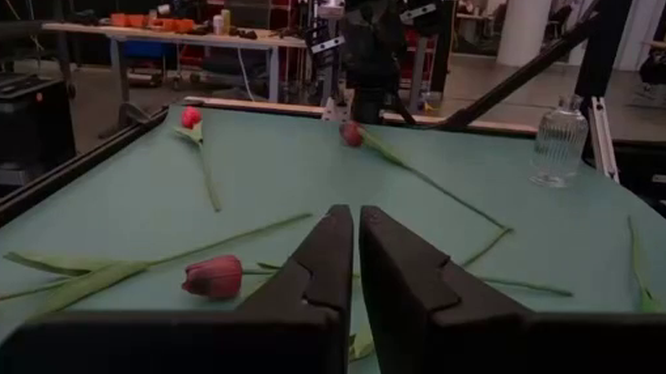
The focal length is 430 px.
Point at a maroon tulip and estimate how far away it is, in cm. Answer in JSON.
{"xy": [215, 277], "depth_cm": 32.9}
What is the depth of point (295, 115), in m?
0.836
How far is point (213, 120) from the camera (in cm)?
75.8
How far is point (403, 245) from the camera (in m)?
0.081
